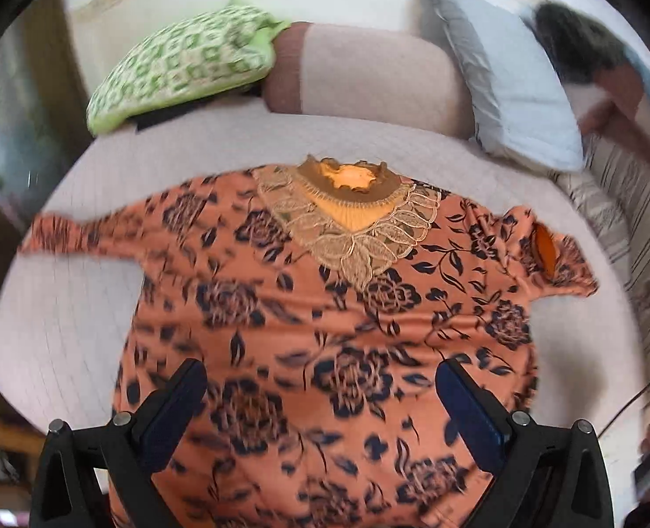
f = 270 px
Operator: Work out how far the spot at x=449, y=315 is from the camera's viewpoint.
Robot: Around 10.8 in.
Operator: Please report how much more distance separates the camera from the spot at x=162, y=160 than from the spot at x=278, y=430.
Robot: Around 8.8 in.
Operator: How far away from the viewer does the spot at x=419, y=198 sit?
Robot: Around 15.0 in.
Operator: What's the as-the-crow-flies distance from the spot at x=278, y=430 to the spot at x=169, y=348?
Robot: Around 5.4 in.
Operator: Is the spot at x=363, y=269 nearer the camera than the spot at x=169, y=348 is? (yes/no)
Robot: No.
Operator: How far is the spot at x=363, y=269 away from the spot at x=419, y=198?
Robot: Around 6.3 in.
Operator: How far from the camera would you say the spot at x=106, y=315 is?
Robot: Around 9.7 in.
